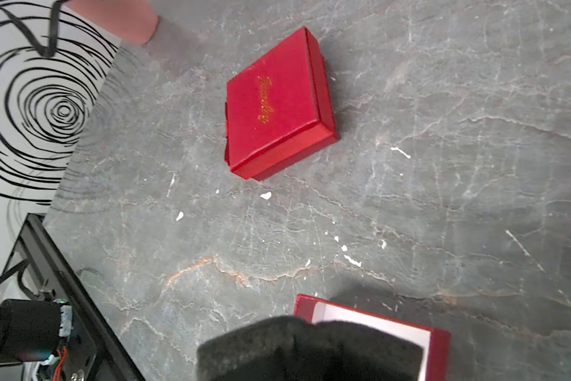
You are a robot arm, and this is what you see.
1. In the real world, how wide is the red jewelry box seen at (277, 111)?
8.9 cm
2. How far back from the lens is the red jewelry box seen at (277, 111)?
25.3 cm
